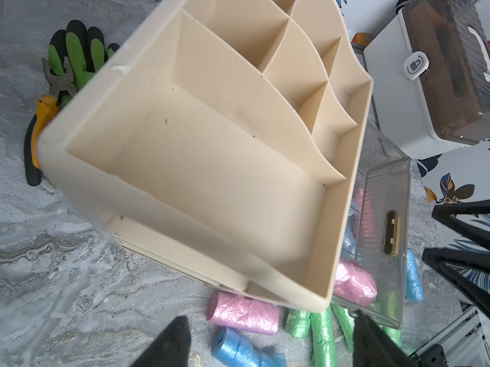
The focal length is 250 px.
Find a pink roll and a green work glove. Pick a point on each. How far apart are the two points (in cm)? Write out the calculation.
Pink roll: at (236, 311), depth ≈ 34.7 cm
Green work glove: at (79, 44), depth ≈ 33.6 cm
Difference across the image ≈ 40.7 cm
Depth difference = 34.7 − 33.6 = 1.1 cm
Total distance = √(difference across the image² + depth difference²) = √(40.7² + 1.1²) = 40.7 cm
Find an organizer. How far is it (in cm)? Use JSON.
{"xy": [202, 149], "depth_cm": 16.0}
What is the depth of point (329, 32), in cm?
21.1
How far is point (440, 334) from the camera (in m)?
0.584
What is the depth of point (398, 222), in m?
0.277
